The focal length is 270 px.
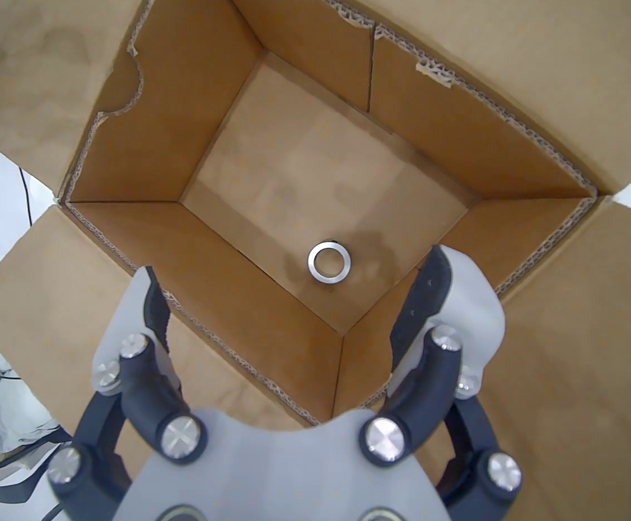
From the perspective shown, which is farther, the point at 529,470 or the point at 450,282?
the point at 529,470

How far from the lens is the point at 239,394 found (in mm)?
198

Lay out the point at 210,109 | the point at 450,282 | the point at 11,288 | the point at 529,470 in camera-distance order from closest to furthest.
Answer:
the point at 450,282 → the point at 529,470 → the point at 11,288 → the point at 210,109

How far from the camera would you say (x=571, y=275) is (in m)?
0.140

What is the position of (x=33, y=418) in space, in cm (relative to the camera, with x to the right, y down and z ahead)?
(-69.7, 39.5, 56.2)

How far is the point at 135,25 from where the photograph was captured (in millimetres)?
167

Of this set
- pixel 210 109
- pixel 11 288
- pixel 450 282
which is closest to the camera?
pixel 450 282

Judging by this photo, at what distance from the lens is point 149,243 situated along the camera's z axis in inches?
9.41

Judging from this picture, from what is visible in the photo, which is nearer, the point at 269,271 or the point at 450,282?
the point at 450,282

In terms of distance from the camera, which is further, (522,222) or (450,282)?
(522,222)

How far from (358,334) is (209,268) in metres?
0.177

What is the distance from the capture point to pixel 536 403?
0.433ft

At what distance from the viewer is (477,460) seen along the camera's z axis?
6.8 cm

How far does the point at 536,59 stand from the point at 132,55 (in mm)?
258

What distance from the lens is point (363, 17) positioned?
0.488 feet

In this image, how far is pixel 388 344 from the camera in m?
0.227

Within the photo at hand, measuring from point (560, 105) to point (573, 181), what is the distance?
1.68 inches

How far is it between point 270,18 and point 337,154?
14.0 cm

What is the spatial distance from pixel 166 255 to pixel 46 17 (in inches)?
8.24

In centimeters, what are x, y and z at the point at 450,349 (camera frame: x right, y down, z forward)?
(3.6, 2.4, 7.5)

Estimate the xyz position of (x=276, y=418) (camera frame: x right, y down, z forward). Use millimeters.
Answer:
(-30, 119, 198)

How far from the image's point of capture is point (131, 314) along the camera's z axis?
0.088 meters

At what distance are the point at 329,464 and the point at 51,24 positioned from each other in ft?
1.051
